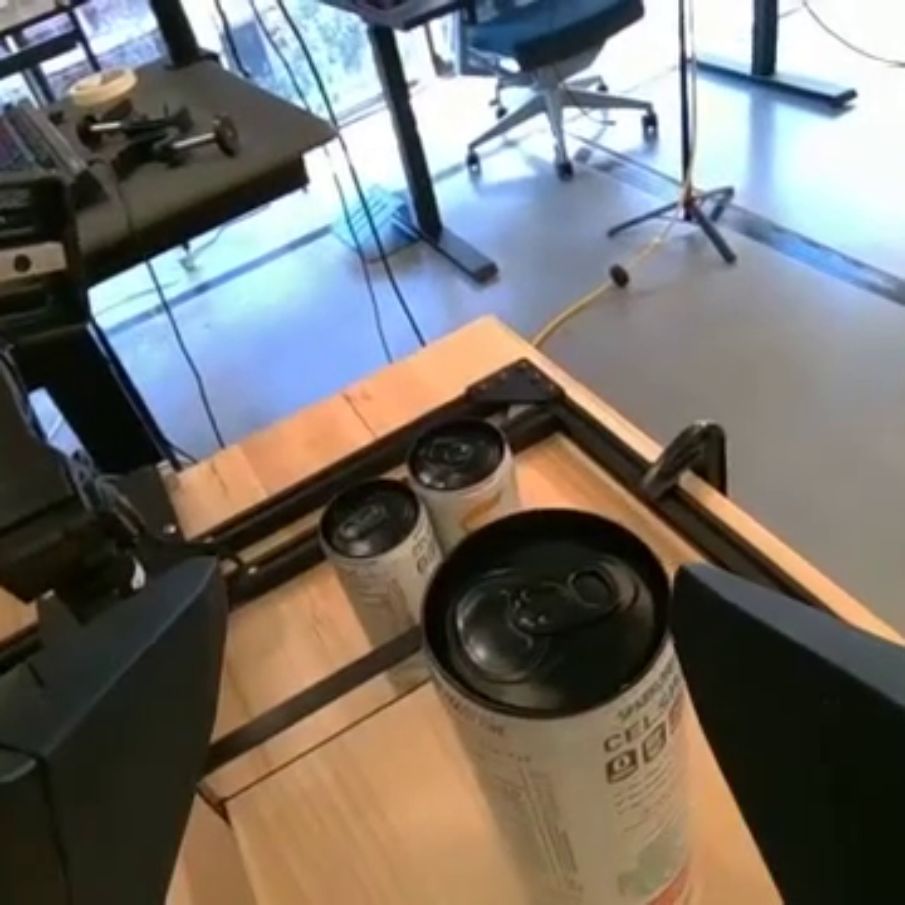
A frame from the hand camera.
How should the TCP move vertically in its camera image, up or down, to point straight at the can seen at (559, 685)?
Down.
is the can seen at (559, 685) on the gripper's right side
Yes.
How far is the can seen at (559, 685) beyond where the jaws currently end, along the gripper axis, in m?
0.041 m.
